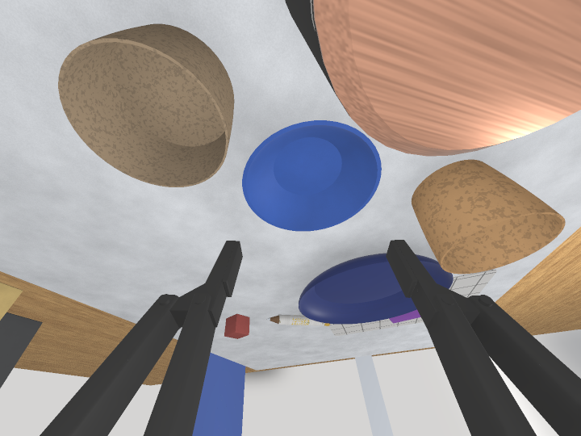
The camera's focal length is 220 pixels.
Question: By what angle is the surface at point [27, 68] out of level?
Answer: 0 degrees

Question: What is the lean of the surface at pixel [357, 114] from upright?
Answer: 45 degrees

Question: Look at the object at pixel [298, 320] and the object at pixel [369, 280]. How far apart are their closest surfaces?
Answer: 44 millimetres

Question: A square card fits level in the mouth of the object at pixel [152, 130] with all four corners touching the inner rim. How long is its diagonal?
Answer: 69 millimetres

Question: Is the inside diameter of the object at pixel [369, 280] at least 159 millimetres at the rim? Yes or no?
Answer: Yes

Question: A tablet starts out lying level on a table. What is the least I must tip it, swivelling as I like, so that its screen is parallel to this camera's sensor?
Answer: 48 degrees

